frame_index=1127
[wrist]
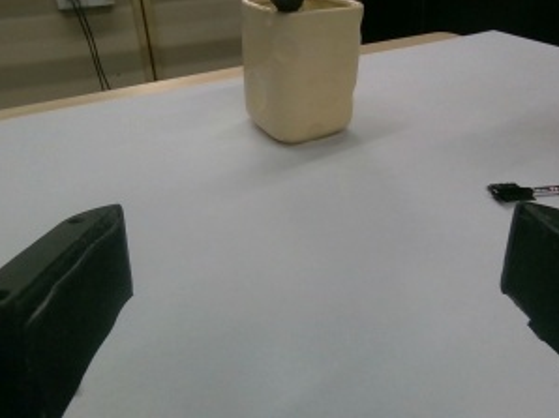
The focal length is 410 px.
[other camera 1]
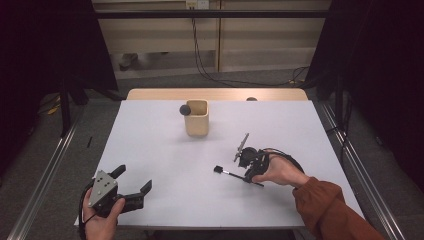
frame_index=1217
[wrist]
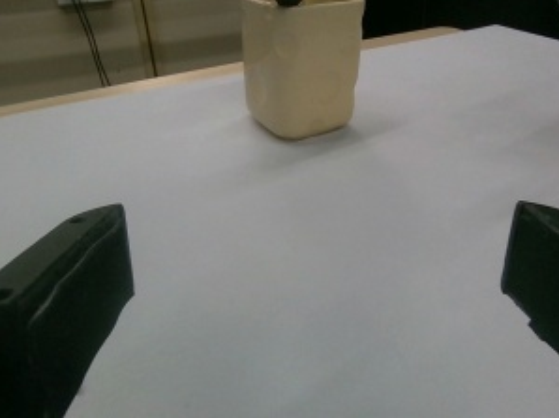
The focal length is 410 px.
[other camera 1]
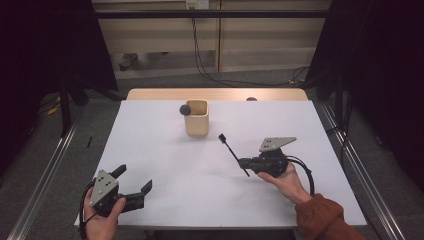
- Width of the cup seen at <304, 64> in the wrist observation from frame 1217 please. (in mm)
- 94 mm
